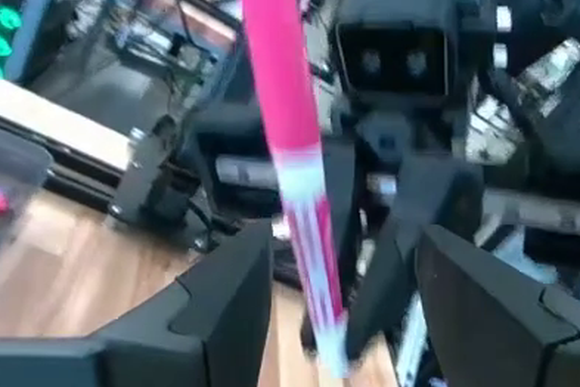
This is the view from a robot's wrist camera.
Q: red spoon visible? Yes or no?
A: no
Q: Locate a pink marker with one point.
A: (x=284, y=115)
